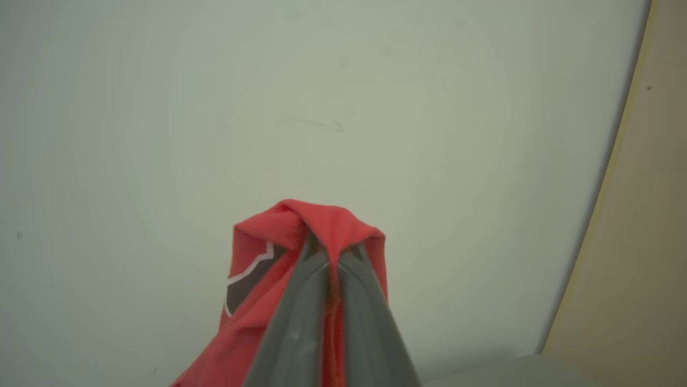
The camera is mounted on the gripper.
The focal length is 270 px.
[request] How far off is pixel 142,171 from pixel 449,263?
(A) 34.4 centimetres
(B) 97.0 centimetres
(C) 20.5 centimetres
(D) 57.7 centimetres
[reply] (D)
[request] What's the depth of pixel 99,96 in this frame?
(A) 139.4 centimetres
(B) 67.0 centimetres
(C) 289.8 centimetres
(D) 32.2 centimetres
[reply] (D)
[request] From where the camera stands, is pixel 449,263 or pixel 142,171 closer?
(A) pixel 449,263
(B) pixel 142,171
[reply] (B)
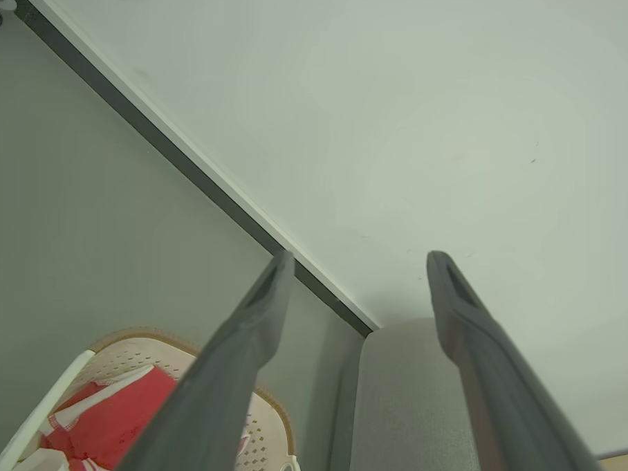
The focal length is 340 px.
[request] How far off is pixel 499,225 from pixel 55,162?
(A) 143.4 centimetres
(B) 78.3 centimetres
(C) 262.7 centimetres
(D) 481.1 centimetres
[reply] (B)
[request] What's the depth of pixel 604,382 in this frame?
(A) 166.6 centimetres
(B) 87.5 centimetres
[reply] (B)
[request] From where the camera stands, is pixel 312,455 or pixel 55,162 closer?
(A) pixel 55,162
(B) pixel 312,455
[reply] (A)
